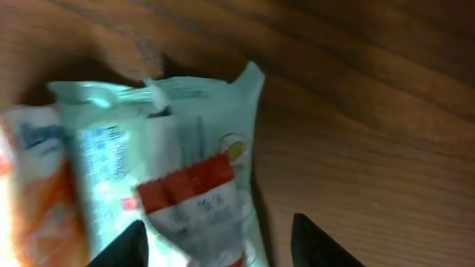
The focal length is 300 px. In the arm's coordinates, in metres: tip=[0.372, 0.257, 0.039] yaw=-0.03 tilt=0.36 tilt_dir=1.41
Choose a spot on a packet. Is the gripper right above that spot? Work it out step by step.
Packet: at (190, 203)
Going straight down, the gripper lands at: (212, 238)
Error right in the image: about -0.007 m
Error up in the image: about 0.012 m
Image right, in the arm's axes = (cos(yaw), sin(yaw)) = (cos(-0.03), sin(-0.03)) = (1.000, -0.030)
Image up, in the arm's axes = (-sin(yaw), cos(yaw)) = (0.030, 1.000)
Move = error right * image right + error up * image up = -0.007 * (1.000, -0.030) + 0.012 * (0.030, 1.000) = (-0.007, 0.012) m
Goal = tip + move = (0.372, 0.257) + (-0.007, 0.012) = (0.365, 0.269) m
Length of the move = sqrt((-0.007)^2 + 0.012^2) = 0.014 m
Lined up (within 0.02 m)? 0.014 < 0.02, so yes
